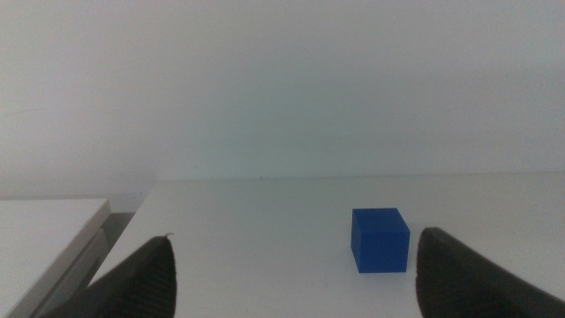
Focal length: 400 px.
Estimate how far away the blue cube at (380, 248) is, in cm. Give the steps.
Physical size ≈ 6.9 cm
Opposite edges: (380, 208), (380, 272)
Size in pixels = 272 - 208 = 64 px
Depth = focal length * physical size / size in pixels = 400 * 6.9 / 64 = 43.1 cm
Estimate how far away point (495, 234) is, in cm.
49.3
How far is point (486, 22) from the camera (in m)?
0.568
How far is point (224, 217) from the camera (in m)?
0.547
